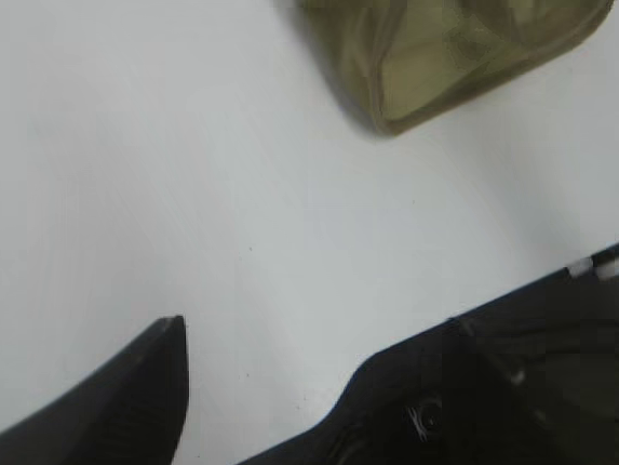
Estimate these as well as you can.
Point x=250, y=413 is at a depth of 327 mm.
From the viewpoint of this photo, point x=348, y=49 is 367 mm away.
In the real scene, point x=120, y=451 and point x=162, y=198 are separated by 292 mm, point to point.
Measured from the camera, the farther of point x=120, y=451 and point x=524, y=207 is point x=524, y=207.
